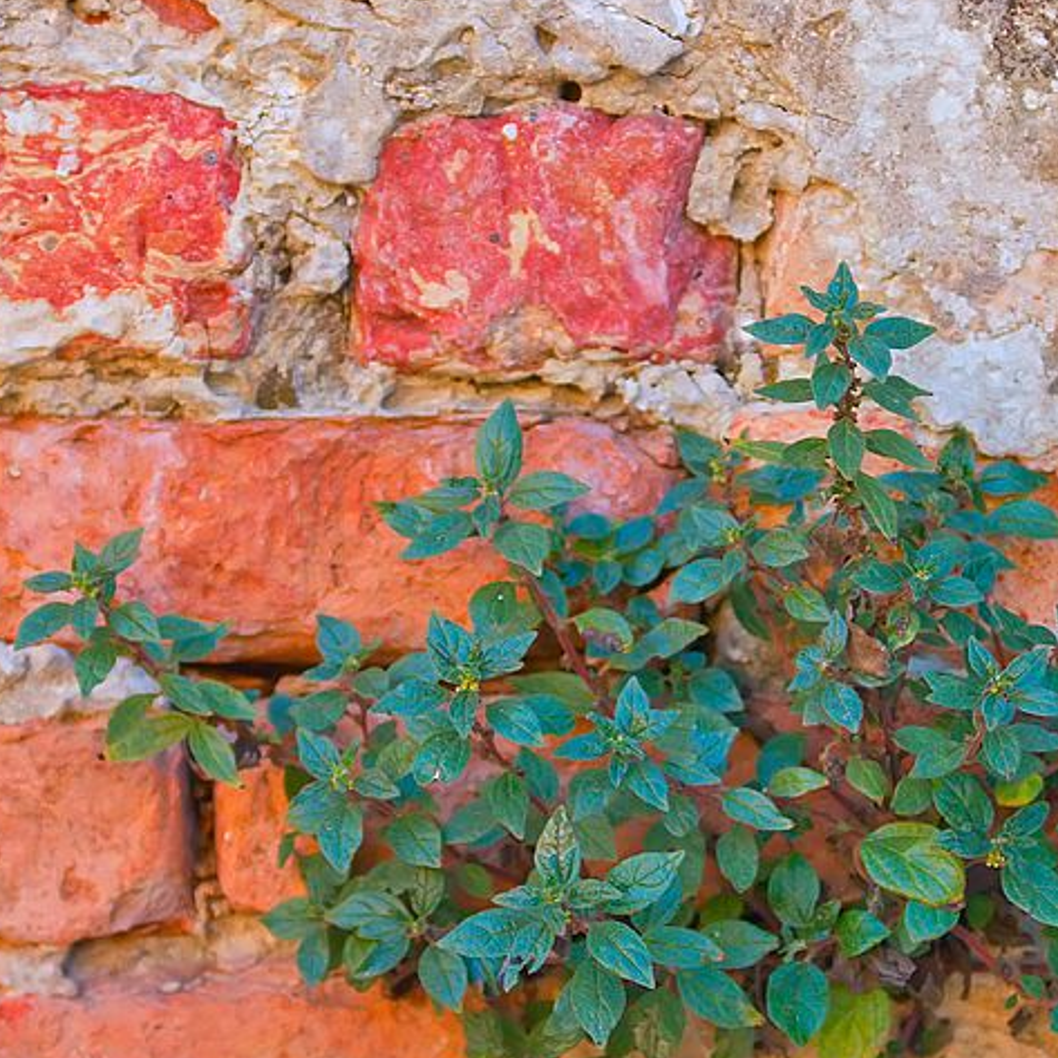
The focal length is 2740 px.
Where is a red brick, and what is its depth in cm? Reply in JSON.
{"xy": [537, 242], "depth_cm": 76.8}
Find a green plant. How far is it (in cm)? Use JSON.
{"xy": [857, 750], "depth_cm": 74.0}
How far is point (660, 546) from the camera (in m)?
0.757
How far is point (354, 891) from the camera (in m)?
0.744
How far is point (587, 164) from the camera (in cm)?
76.5
